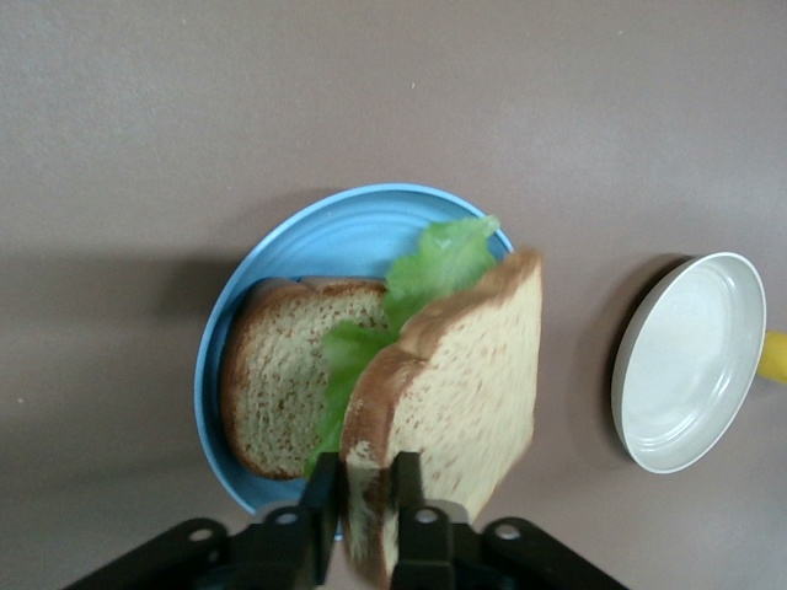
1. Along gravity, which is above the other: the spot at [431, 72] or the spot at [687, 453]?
The spot at [687, 453]
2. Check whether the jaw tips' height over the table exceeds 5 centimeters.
Yep
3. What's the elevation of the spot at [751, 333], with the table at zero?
Approximately 2.0 centimeters
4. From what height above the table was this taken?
Approximately 23.8 centimeters
